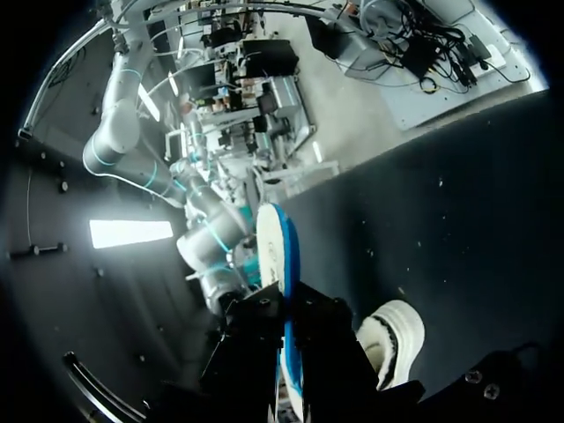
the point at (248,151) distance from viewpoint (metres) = 3.429
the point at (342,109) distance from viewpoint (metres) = 1.163
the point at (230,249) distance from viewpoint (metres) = 0.416
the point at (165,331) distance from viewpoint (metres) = 2.423
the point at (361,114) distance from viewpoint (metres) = 0.996
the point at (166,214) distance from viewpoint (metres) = 3.711
